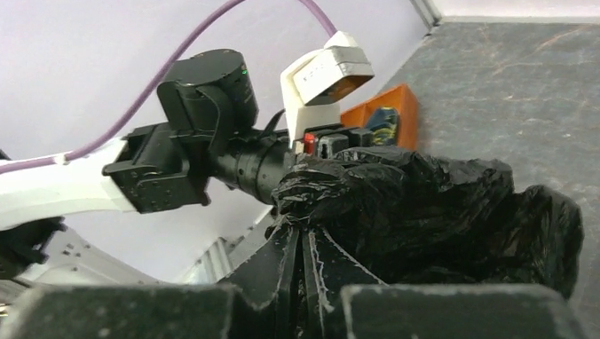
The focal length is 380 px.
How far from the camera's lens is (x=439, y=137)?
0.624 m

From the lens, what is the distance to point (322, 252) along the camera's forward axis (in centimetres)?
9.8

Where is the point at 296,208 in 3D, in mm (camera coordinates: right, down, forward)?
(-1, 12, 120)

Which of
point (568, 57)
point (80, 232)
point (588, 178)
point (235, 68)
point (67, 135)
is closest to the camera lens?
point (235, 68)

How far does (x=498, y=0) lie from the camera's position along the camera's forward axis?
70.0cm

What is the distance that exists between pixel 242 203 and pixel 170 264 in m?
0.221

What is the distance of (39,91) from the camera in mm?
688

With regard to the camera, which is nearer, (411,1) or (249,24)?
(249,24)

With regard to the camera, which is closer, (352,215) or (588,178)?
(352,215)

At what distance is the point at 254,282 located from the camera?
79 millimetres

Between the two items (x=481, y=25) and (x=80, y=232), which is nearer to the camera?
(x=481, y=25)

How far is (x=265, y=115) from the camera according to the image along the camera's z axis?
2.791 feet

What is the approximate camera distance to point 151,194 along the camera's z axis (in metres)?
0.347

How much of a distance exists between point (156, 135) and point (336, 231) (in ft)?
0.881

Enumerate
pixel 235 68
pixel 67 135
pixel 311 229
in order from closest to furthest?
pixel 311 229 < pixel 235 68 < pixel 67 135

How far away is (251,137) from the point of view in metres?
0.320

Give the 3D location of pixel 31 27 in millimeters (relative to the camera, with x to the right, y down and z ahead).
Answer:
(-455, -242, 653)

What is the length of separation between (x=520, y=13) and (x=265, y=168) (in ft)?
2.025

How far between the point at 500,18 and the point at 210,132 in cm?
64.0

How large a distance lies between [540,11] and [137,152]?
66.5 centimetres

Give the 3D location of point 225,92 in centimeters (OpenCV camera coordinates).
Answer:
(-5.7, -5.9, 29.8)

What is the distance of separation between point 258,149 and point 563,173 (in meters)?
0.368

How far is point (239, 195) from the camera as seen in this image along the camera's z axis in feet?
2.961
